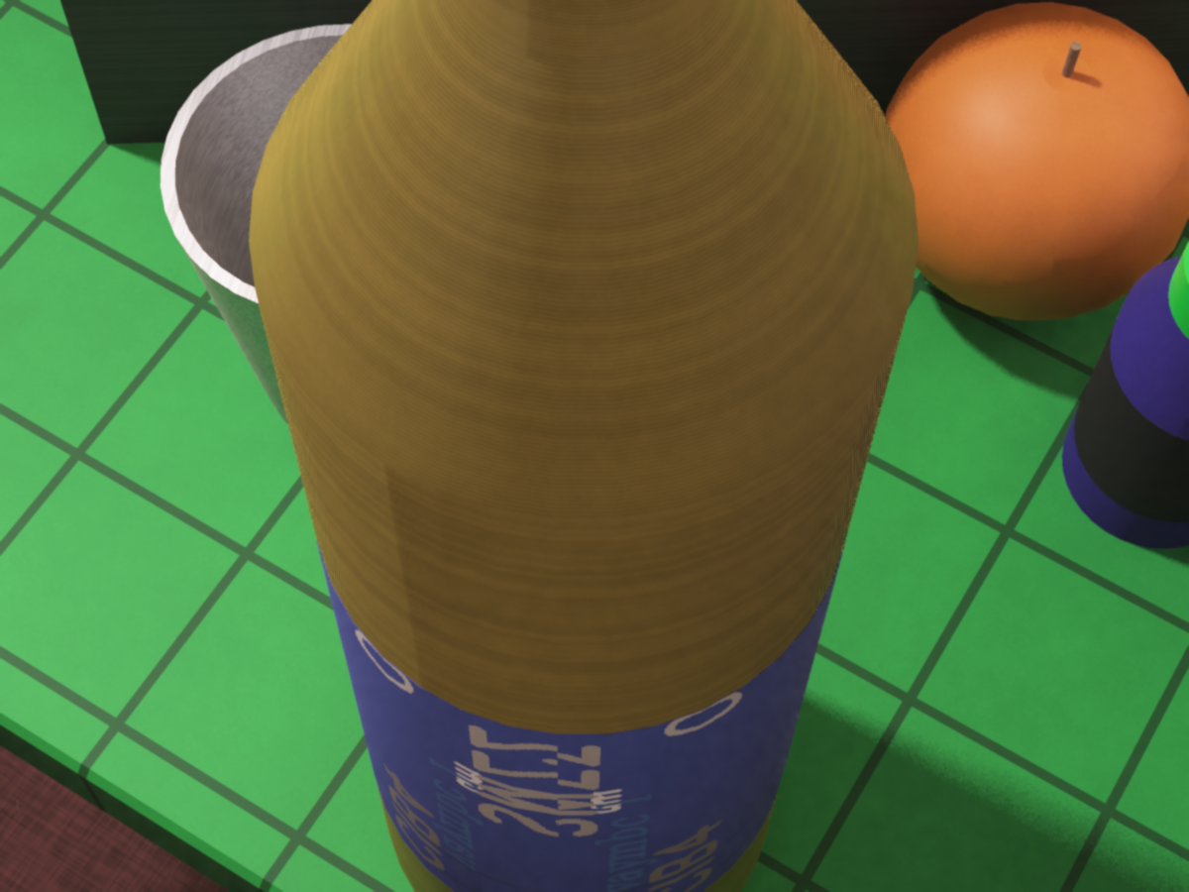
What's the depth of the spot at pixel [895, 766] in this frame? In cm, please.
49.3
In the actual world, the spot at pixel [182, 144] is how far from the spot at pixel [1134, 249]? In cm, please.
21.9
Can you estimate how far the spot at pixel [895, 766] is from the spot at pixel [1174, 177]? In cm, please.
15.1
